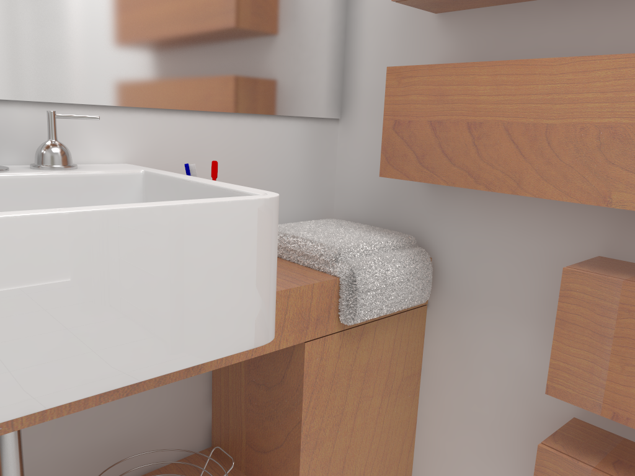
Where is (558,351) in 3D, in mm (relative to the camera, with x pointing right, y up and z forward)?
(438, -206, 1000)

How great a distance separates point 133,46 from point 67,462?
2.98 feet

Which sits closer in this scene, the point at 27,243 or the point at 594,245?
the point at 27,243

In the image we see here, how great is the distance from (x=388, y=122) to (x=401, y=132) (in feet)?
0.14

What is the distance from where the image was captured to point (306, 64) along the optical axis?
1.45 meters

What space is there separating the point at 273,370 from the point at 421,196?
562 millimetres

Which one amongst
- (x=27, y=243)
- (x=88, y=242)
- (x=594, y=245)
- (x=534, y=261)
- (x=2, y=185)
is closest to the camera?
(x=27, y=243)

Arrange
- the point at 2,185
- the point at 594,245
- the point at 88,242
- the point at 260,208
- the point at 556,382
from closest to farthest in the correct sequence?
the point at 88,242 → the point at 260,208 → the point at 2,185 → the point at 556,382 → the point at 594,245

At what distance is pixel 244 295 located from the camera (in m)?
0.76

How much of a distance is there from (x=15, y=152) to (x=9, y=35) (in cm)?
21

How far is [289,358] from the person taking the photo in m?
1.18

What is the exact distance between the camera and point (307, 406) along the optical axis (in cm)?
117

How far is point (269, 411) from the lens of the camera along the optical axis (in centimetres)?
125

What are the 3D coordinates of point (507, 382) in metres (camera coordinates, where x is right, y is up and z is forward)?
(0.44, -0.33, 1.27)

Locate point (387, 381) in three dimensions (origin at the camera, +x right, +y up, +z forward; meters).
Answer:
(0.17, -0.35, 1.35)

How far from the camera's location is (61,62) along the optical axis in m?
1.04

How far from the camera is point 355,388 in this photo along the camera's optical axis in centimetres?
127

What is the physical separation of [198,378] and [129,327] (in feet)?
2.62

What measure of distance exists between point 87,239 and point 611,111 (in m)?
0.81

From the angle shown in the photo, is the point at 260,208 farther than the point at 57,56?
No

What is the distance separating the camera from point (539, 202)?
117cm

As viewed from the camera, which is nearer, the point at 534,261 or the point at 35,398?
the point at 35,398

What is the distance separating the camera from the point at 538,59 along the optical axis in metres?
0.97
